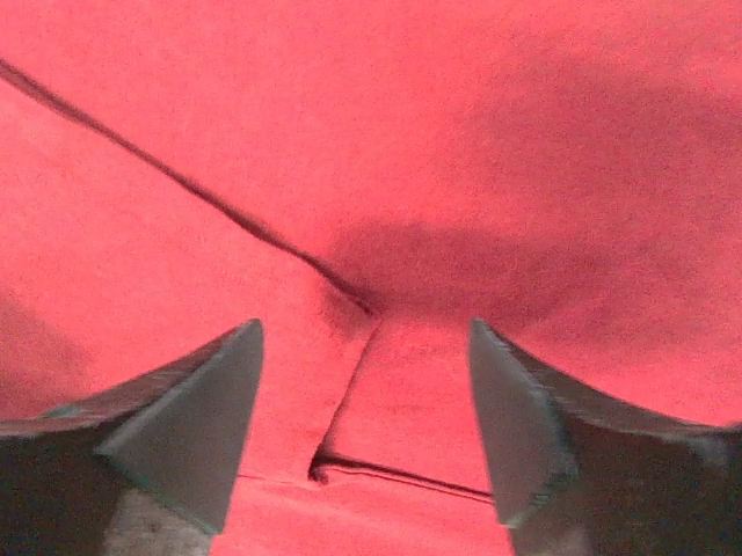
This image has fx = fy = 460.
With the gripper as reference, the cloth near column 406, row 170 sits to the right.
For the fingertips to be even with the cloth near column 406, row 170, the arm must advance five centimetres.
